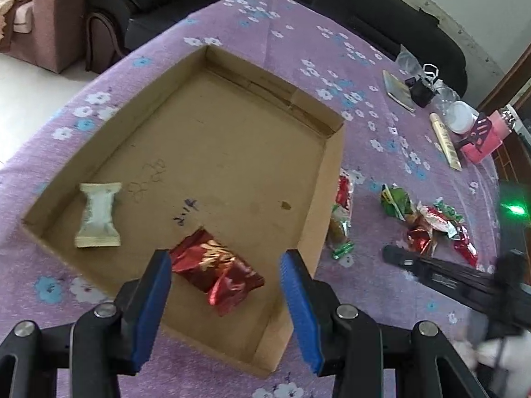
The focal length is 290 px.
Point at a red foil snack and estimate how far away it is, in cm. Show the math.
Position in the image: (205, 262)
Opposite edges: (182, 240), (244, 299)
Apparent size = sqrt((244 - 182)^2 + (299 - 240)^2) = 86 px
Physical size: about 6.2 cm
Distance = focal length * physical size / apparent size = 290 * 6.2 / 86 = 20.9 cm
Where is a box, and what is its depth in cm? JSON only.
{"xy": [221, 132], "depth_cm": 29.7}
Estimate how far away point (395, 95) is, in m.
0.500
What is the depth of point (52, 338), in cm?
7.0
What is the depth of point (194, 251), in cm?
19.8
